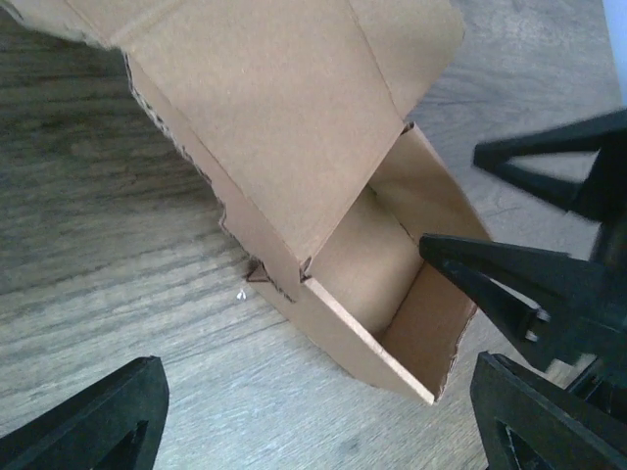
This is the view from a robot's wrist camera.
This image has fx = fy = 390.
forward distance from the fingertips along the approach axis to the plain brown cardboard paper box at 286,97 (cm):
8.7
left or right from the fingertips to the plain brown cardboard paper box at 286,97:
left
